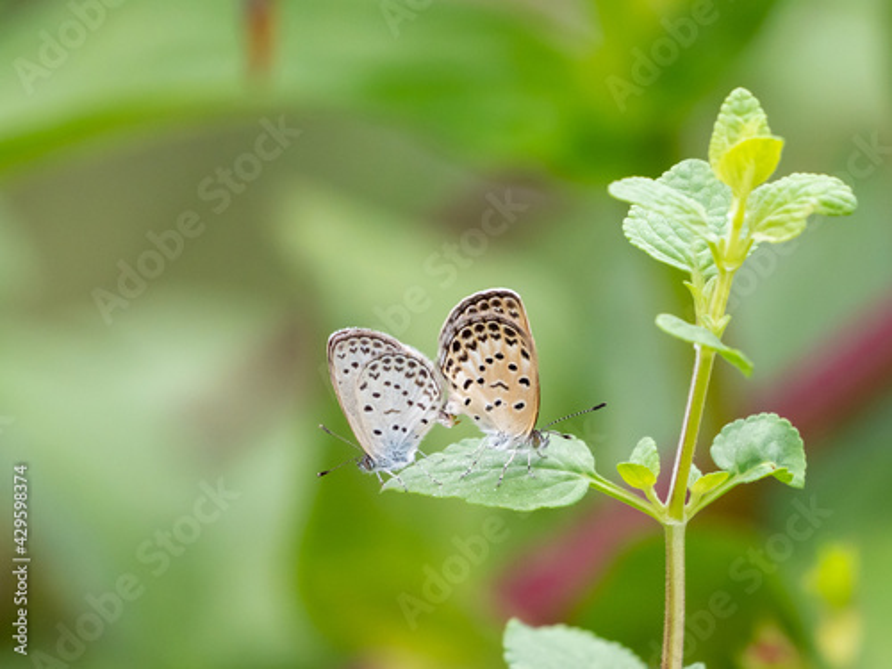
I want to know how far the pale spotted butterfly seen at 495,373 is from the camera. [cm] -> Approximately 15.9 cm.
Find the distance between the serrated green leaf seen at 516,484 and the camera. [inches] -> I'd say 5.4 in.
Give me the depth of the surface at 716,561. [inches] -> Roughly 8.9 in.
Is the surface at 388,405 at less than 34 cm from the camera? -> Yep.
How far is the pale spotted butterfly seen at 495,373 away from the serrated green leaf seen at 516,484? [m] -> About 0.023 m apart.
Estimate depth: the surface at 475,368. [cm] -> Looks like 16.0 cm.
